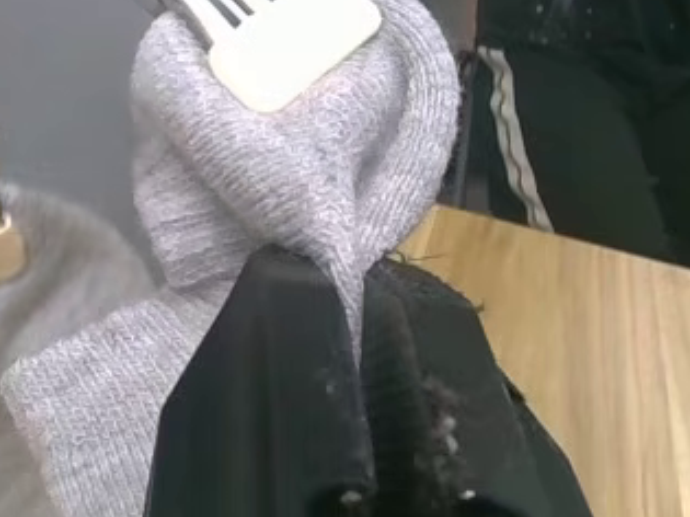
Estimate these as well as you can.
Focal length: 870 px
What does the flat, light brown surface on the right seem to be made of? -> It seems to be made of wood or a wood-look material.
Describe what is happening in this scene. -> A black gripper is pinching a fold of light grey knitted fabric, with a white slotted object showing at the top. A pale wood-look surface is on the right, with something dark beyond it, and more greyish fabric lies on the left.
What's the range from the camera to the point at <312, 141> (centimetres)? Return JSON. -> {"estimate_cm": 9.4}
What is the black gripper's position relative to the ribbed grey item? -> The gripper's two black jaws are on either side of a fold of it.
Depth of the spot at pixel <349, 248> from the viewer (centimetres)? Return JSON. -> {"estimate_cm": 9.0}
